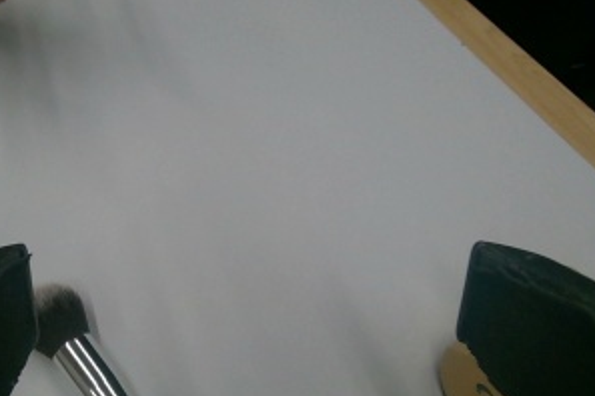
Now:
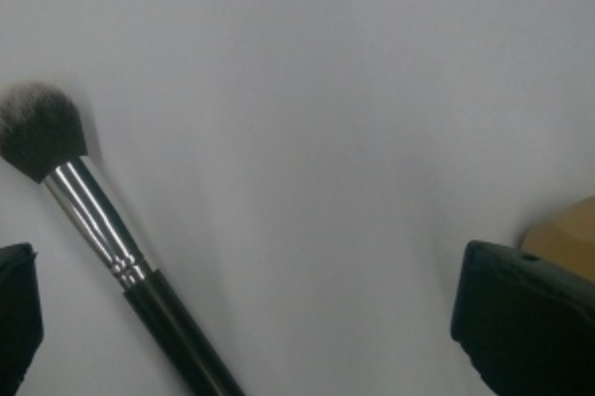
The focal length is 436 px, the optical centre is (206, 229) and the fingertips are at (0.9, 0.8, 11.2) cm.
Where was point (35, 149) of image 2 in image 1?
[51, 330]
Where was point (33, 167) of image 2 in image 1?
[48, 344]
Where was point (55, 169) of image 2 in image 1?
[64, 343]
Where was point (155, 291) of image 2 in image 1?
out of view
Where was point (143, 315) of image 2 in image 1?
out of view
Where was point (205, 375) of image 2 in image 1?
out of view
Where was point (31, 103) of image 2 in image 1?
[51, 296]
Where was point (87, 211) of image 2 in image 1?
[90, 375]
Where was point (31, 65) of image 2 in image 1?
[52, 272]
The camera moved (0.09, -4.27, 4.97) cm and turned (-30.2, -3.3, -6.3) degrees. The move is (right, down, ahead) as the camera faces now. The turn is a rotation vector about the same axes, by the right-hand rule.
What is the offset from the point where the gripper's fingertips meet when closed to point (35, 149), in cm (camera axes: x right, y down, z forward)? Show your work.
In image 1: (51, 330)
Lens distortion: small
Without the rotation = (51, 330) rotated by (30.2, 3.3, 6.3) degrees = (78, 78)
Shift in y = 78 - 149 = -71 px
Pixels from centre = 78 - 229 = -151 px
Depth = (focal length × move down - pixels from centre × move ahead) / shift = (436 × (-4.27) - (-151) × 4.97) / (-71) = (-1861.72 - (-750.47)) / (-71) = -1111.25 / (-71) = 15.7 cm
Right of the camera = (x - centre x) × depth / focal length = (35 - 206) × 15.7 / 436 = -6.2 cm
Down from the camera = (y - centre y) × depth / focal length = (149 - 229) × 15.7 / 436 = -2.9 cm
Offset = (right, down, depth) - fingertips = (-6.2, -2.9, 15.7) - (0.9, 0.8, 11.2) = (-7.1, -3.7, 4.5) cm
Between the fingers? no
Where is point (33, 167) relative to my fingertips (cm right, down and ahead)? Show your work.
In image 1: (48, 344)
Lens distortion: small
Without the rotation = (48, 344) rotated by (30.2, 3.3, 6.3) degrees = (76, 92)
Shift in y = 92 - 167 = -75 px
Pixels from centre = 92 - 229 = -137 px
Depth = (focal length × move down - pixels from centre × move ahead) / shift = (436 × (-4.27) - (-137) × 4.97) / (-75) = (-1861.72 - (-680.89)) / (-75) = -1180.83 / (-75) = 15.7 cm
Right of the camera = (x - centre x) × depth / focal length = (33 - 206) × 15.7 / 436 = -6.2 cm
Down from the camera = (y - centre y) × depth / focal length = (167 - 229) × 15.7 / 436 = -2.2 cm
Offset = (right, down, depth) - fingertips = (-6.2, -2.2, 15.7) - (0.9, 0.8, 11.2) = (-7.1, -3.0, 4.5) cm
Between the fingers? no
